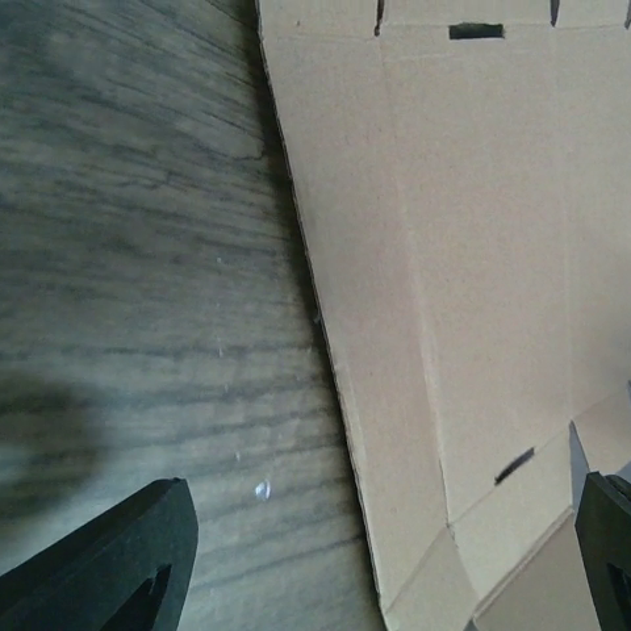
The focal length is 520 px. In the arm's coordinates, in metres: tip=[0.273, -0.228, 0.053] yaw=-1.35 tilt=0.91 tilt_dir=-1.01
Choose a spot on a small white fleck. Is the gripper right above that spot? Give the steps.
Small white fleck: pixel (263, 489)
Going straight down, the gripper lands at: (233, 443)
Offset right in the image: about 0.008 m
Offset up in the image: about -0.015 m
Image right, in the arm's axes = (cos(yaw), sin(yaw)) = (cos(-1.35), sin(-1.35)) = (0.219, -0.976)
Image up, in the arm's axes = (-sin(yaw), cos(yaw)) = (0.976, 0.219)
Move = offset right * image right + offset up * image up = 0.008 * (0.219, -0.976) + (-0.015) * (0.976, 0.219) = (-0.013, -0.011) m
Goal = tip + move = (0.273, -0.228) + (-0.013, -0.011) = (0.260, -0.239) m
Length of the move = sqrt((-0.013)^2 + (-0.011)^2) = 0.017 m
Lined up (within 0.02 m)? 0.017 < 0.02, so yes
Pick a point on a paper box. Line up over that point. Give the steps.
Paper box: pixel (534, 180)
Going straight down, the gripper lands at: (233, 443)
Offset right in the image: about 0.148 m
Offset up in the image: about 0.071 m
Image right, in the arm's axes = (cos(yaw), sin(yaw)) = (cos(-1.35), sin(-1.35)) = (0.219, -0.976)
Image up, in the arm's axes = (-sin(yaw), cos(yaw)) = (0.976, 0.219)
Move = offset right * image right + offset up * image up = 0.148 * (0.219, -0.976) + 0.071 * (0.976, 0.219) = (0.102, -0.129) m
Goal = tip + move = (0.273, -0.228) + (0.102, -0.129) = (0.375, -0.357) m
Length of the move = sqrt(0.102^2 + (-0.129)^2) = 0.164 m
Lined up before the move (within 0.02 m)? 0.164 >= 0.02, so no
